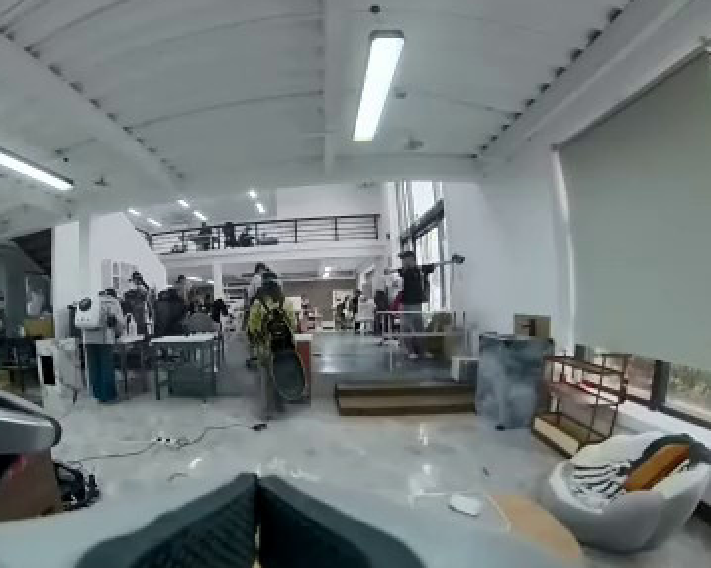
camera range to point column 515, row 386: 2.65 metres.
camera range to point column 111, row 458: 1.52 metres.
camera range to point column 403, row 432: 2.61 metres.
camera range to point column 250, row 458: 1.92 metres.
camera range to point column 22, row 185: 2.27 metres.
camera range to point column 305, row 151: 3.41 metres.
